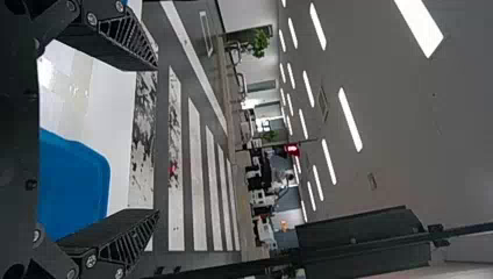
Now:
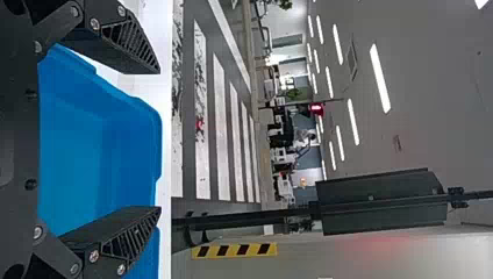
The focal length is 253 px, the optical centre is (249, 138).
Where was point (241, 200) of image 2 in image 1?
[219, 249]
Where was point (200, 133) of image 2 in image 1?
[174, 178]
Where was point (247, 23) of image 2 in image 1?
[222, 70]
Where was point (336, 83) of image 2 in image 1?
[310, 124]
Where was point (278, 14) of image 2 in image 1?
[252, 62]
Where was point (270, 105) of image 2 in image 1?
[247, 147]
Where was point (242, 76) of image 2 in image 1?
[218, 119]
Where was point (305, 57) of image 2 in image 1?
[279, 101]
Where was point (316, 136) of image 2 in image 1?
[294, 177]
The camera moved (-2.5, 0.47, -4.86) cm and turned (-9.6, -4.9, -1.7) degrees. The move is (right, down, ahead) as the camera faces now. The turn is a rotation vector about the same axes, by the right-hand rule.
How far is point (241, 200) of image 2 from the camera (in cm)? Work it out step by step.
In image 1: (219, 249)
Lens distortion: small
With the camera's turn undone = (219, 249) rotated by (9.6, 4.9, 1.7) degrees = (239, 200)
Disparity in x = 239 − 241 = -2 px, too small to triangulate
Estimated depth ≈ 444.3 cm
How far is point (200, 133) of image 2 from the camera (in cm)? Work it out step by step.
In image 1: (174, 178)
Lens distortion: small
With the camera's turn undone = (174, 178) rotated by (9.6, 4.9, 1.7) degrees = (197, 133)
Disparity in x = 197 − 200 = -3 px, too small to triangulate
Estimated depth ≈ 296.4 cm
